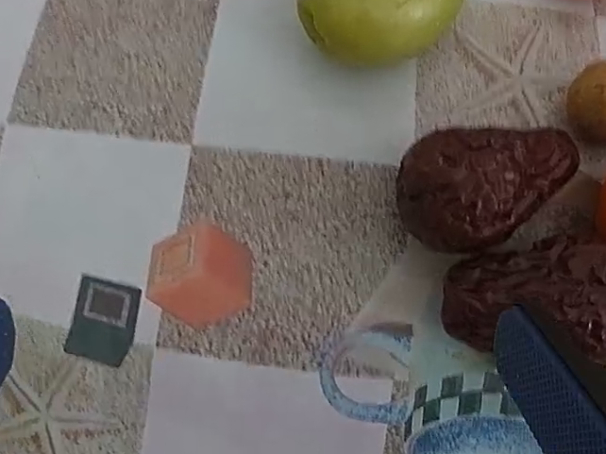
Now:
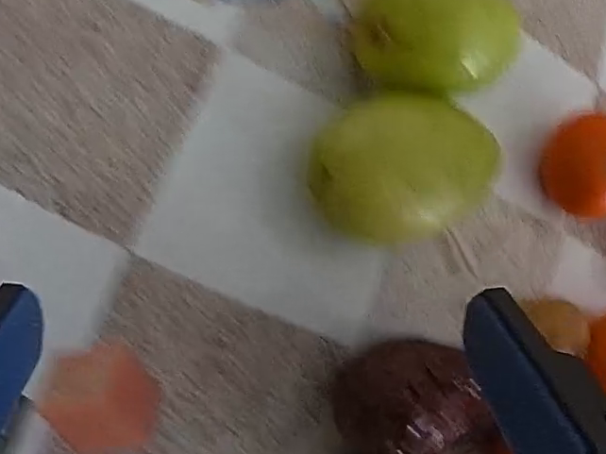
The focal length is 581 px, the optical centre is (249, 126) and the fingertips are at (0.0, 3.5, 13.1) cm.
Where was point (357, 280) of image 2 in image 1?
[394, 110]
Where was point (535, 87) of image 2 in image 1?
out of view
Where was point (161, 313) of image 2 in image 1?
[232, 186]
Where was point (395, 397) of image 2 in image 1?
[432, 170]
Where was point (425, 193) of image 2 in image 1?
out of view
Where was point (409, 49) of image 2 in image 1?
out of view
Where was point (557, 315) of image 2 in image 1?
out of view
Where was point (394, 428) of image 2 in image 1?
[444, 200]
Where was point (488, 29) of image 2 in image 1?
out of view
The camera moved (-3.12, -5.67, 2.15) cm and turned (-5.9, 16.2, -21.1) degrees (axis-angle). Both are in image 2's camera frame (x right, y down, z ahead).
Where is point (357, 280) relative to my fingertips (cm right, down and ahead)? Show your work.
Match in image 1: (394, 110)
Lens distortion: small
Without the rotation = (394, 110) rotated by (5.9, -16.2, 21.1) degrees = (238, 75)
Disparity in y = 75 - 280 = -205 px
Pixels from centre = 75 - 126 = -51 px
Depth = (focal length · move down - pixels from centre · move ahead) / disparity = (581 · (-5.67) - (-51) · 2.15) / (-205) = (-3294.27 - (-109.65)) / (-205) = -3184.62 / (-205) = 15.5 cm
Right of the camera ≈ 3.0 cm
Down from the camera ≈ 4.3 cm
Offset = (right, down, depth) - fingertips = (3.0, 4.3, 15.5) - (0.0, 3.5, 13.1) = (3.0, 0.8, 2.4) cm
Between the fingers? no
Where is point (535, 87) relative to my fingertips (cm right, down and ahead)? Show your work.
Match in image 1: out of view, so can't triangulate
Estimated depth ≈ 18.2 cm
Right of the camera ≈ 9.8 cm
Down from the camera ≈ -1.4 cm
Offset = (right, down, depth) - fingertips = (9.8, -1.4, 18.2) - (0.0, 3.5, 13.1) = (9.8, -4.9, 5.1) cm
Between the fingers? no
